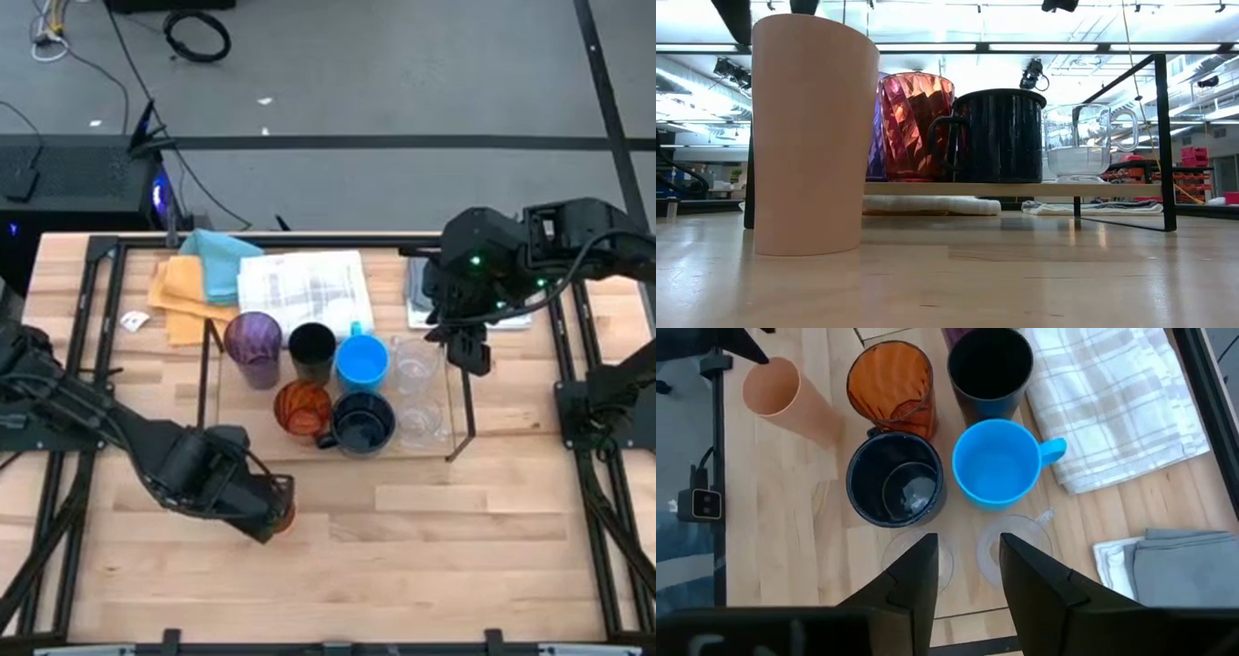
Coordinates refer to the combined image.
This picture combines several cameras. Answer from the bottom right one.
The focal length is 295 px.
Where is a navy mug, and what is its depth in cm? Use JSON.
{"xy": [895, 478], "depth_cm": 39.0}
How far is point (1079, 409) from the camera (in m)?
0.395
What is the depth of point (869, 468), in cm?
33.6
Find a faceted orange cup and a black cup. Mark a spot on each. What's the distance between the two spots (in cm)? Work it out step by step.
Faceted orange cup: at (891, 387), depth ≈ 34.5 cm
Black cup: at (988, 364), depth ≈ 30.7 cm
Gap in the image plane ≈ 10.9 cm
Depth gap = 34.5 - 30.7 = 3.8 cm
Straight-line distance = √(gap in the image plane² + depth gap²) = √(10.9² + 3.8²) = 11.5 cm
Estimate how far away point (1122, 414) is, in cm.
38.1
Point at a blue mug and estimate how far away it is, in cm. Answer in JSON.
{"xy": [998, 464], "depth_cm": 36.9}
